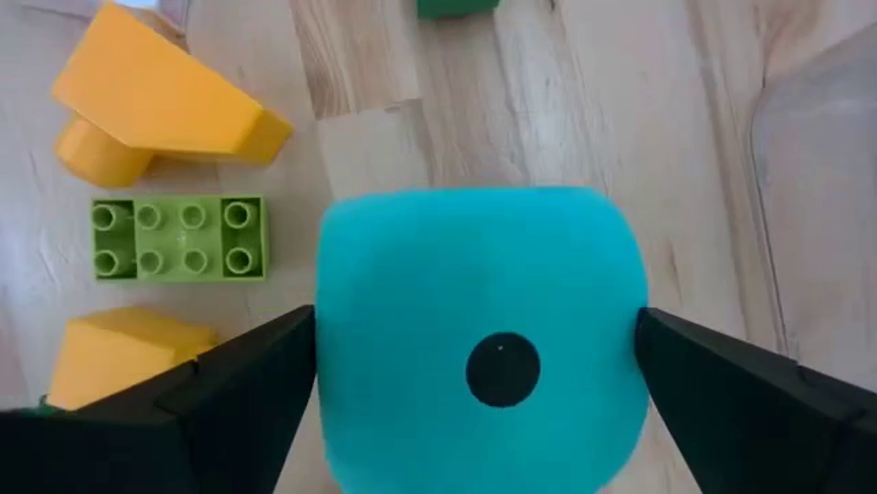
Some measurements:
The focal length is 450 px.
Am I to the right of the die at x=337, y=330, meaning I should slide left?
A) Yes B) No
A) Yes
